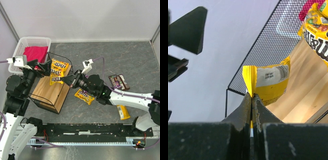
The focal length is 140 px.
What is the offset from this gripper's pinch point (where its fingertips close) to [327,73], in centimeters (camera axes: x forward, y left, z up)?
(5.5, -11.2, 2.7)

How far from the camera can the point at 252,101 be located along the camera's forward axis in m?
0.120

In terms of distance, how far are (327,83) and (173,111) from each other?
0.620 meters

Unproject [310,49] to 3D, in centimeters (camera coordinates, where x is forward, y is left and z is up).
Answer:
(25.6, -11.3, 5.6)

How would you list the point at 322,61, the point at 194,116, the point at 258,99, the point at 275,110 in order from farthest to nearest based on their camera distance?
the point at 194,116, the point at 275,110, the point at 322,61, the point at 258,99

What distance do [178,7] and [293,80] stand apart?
48.9 cm

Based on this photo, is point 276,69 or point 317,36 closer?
point 276,69

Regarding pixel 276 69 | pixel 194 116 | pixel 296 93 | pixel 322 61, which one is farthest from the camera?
pixel 194 116

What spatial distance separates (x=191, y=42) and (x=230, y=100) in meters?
0.465

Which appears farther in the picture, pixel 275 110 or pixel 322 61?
pixel 275 110

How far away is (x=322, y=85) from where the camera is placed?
206 millimetres

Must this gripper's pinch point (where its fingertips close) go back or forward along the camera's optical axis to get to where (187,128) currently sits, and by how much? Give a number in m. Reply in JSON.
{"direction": "back", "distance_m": 0.115}

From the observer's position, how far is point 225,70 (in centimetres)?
62.9

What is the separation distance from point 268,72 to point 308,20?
0.147 metres

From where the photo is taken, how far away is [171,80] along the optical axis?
200 mm

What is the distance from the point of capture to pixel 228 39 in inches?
23.31

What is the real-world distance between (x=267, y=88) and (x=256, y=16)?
1.701 ft

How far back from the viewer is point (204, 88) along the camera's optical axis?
630mm

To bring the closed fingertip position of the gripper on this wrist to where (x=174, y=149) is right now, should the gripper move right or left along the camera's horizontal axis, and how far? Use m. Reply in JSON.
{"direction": "left", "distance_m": 0.020}

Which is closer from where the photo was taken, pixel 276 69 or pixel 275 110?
pixel 276 69

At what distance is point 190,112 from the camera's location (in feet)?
2.123

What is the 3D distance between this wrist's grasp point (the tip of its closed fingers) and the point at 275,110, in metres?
0.151

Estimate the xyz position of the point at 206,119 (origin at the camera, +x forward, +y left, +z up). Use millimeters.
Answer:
(678, 193, -186)

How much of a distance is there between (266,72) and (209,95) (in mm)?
540

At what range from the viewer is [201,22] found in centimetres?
22.7

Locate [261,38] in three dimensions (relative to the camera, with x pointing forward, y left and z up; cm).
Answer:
(30.4, -2.8, 8.7)

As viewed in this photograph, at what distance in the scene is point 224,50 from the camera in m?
0.601
